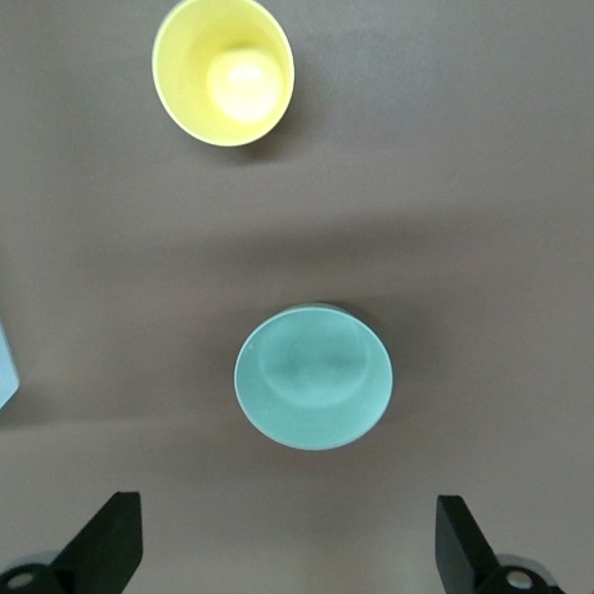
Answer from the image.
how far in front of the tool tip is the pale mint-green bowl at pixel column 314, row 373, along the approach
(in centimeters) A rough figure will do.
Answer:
26
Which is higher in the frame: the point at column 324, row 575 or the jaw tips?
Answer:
the jaw tips
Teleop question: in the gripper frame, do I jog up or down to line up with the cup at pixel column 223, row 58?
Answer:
up
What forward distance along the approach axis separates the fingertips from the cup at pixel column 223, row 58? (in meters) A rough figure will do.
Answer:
0.18
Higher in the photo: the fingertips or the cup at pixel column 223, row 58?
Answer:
the cup at pixel column 223, row 58
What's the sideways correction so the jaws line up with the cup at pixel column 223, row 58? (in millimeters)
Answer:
left 56
